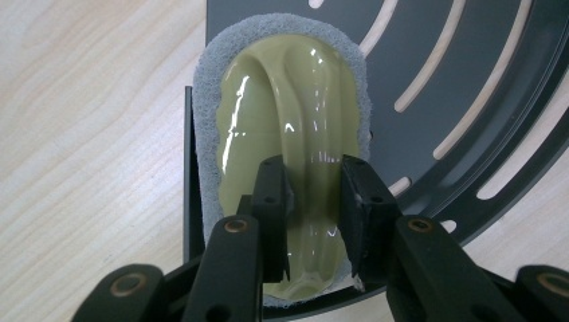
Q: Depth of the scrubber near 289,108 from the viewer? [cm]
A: 9.6 cm
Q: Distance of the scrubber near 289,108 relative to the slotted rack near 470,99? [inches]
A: 5.8 in
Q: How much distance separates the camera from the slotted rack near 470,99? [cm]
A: 18.4 cm
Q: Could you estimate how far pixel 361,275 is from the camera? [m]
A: 0.082 m
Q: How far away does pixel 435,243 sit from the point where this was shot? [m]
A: 0.065 m
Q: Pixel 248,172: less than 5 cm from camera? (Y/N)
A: N
